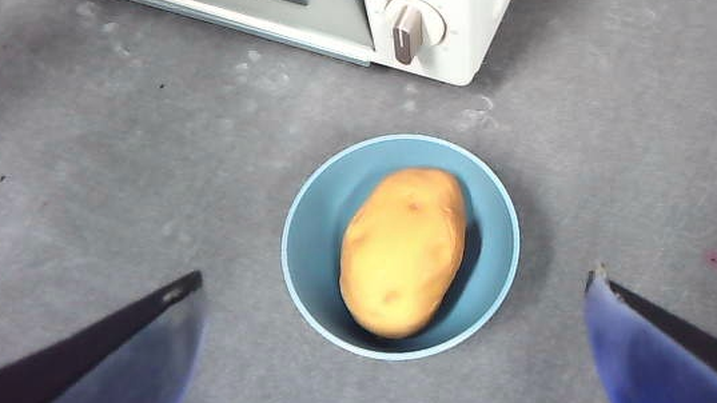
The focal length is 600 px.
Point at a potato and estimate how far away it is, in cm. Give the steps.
Location: (405, 236)
Endpoints: (363, 326), (441, 170)
Apparent size = sqrt((441 - 363)**2 + (326 - 170)**2) = 174 px
Actual size ~ 9.2 cm
Depth = focal length * actual size / apparent size = 600 * 9.2 / 174 = 31.7 cm
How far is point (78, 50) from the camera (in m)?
0.462
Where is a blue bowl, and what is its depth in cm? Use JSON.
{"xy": [337, 190], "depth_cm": 34.4}
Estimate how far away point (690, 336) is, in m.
0.091
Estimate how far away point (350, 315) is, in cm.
33.0
